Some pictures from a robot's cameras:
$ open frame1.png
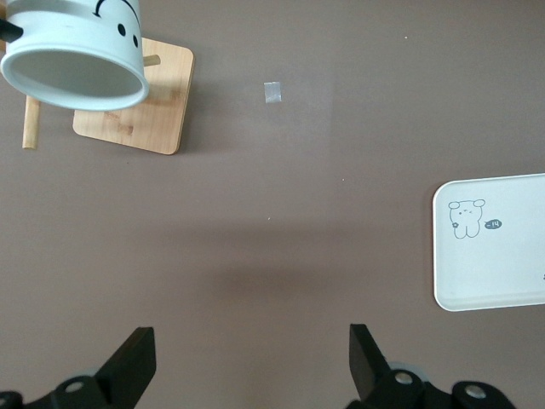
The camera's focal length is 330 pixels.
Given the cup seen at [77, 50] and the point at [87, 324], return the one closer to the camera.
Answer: the cup seen at [77, 50]
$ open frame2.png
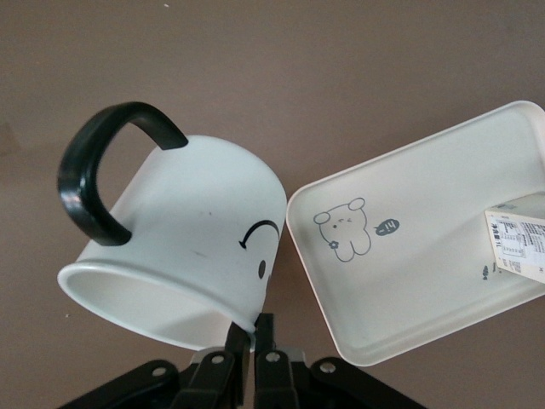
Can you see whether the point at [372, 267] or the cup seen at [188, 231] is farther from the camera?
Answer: the point at [372, 267]
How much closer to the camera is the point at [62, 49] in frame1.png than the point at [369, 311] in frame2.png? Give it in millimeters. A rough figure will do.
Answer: 166mm
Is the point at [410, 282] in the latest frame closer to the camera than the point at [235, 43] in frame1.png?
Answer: yes
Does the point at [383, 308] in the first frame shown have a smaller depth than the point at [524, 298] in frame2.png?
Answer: no
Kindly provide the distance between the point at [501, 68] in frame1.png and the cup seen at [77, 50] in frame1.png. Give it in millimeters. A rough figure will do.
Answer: roughly 568mm
